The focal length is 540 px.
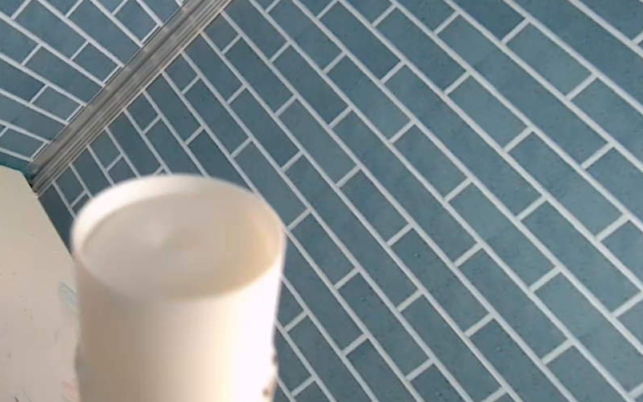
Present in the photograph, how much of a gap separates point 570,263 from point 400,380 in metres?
0.22

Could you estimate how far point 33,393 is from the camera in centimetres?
45.3

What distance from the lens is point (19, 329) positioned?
1.608 ft

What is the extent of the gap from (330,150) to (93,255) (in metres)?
0.68

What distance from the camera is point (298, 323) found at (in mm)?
711

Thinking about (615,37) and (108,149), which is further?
(108,149)

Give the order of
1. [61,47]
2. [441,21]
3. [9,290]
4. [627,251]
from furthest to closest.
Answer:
[441,21]
[627,251]
[61,47]
[9,290]

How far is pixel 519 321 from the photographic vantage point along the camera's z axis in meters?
0.68

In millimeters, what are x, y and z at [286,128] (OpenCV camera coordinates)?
(-55, -90, 743)

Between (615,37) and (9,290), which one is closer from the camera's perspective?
(9,290)

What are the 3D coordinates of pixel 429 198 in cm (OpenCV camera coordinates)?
(11.6, -0.2, 71.1)

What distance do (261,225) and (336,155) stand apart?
669 millimetres

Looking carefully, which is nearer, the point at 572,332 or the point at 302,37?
the point at 572,332

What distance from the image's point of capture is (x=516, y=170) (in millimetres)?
703

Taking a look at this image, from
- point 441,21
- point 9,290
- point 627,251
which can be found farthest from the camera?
point 441,21

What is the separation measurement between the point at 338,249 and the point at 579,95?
1.014 ft

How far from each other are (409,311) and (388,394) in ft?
0.31

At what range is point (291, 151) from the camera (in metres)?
0.74

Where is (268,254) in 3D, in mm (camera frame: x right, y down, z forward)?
(-7, 6, 62)

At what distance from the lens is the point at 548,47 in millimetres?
716

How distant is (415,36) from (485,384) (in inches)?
15.45

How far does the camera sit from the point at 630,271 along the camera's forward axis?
679 mm

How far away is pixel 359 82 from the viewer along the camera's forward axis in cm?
73.8
